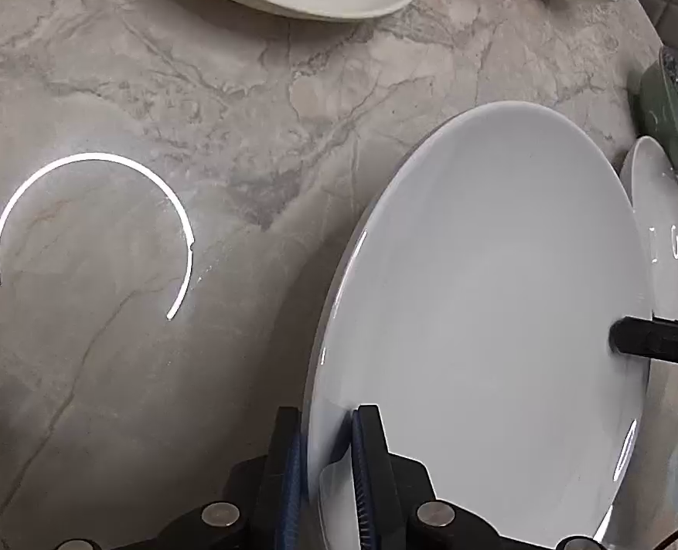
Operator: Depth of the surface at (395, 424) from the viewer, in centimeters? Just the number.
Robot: 14.0
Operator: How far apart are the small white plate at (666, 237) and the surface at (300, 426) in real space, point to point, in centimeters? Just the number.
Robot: 43.5
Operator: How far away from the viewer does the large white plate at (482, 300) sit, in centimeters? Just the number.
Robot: 16.8
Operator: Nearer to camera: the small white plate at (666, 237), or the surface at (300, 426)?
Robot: surface at (300, 426)
